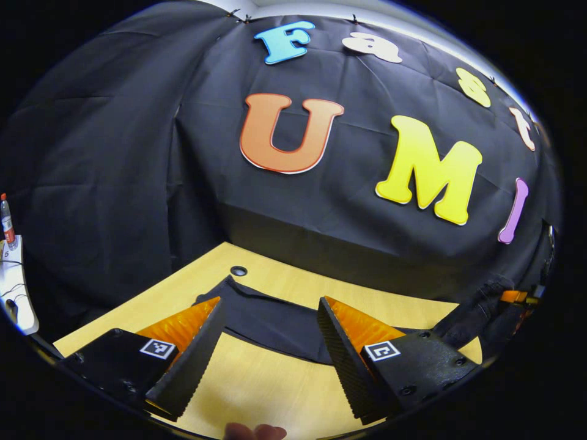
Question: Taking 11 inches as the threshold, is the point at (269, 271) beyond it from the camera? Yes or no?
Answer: yes

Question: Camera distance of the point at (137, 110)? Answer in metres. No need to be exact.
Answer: 0.40

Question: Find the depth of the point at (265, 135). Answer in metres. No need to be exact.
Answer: 0.58

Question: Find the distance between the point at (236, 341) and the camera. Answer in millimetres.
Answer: 328

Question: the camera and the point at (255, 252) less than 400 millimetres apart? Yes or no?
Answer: no

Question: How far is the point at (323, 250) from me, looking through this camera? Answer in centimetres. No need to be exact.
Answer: 62

